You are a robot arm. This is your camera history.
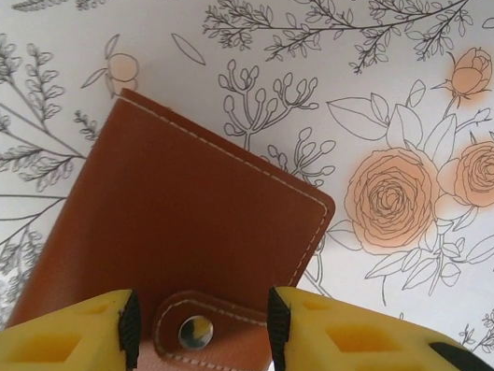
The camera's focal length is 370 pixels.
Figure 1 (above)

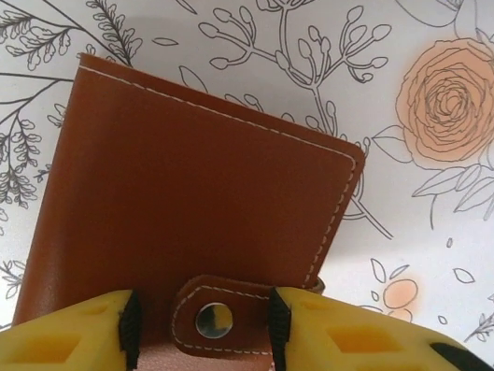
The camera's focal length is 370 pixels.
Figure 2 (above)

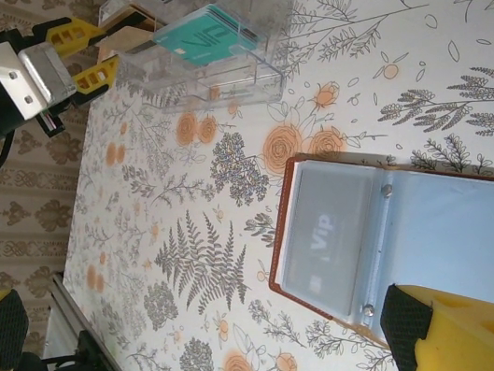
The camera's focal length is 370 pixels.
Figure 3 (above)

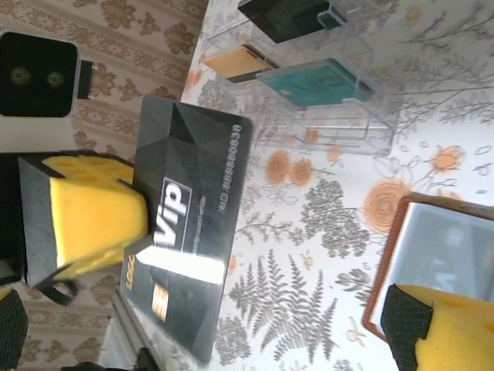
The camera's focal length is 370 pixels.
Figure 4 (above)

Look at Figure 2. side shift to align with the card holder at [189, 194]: Left 0.004 metres
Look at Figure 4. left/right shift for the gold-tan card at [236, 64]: Right 0.039 metres
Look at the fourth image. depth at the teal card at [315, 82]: 0.302 metres
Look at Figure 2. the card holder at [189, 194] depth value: 0.083 metres
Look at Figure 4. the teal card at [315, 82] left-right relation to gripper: Right
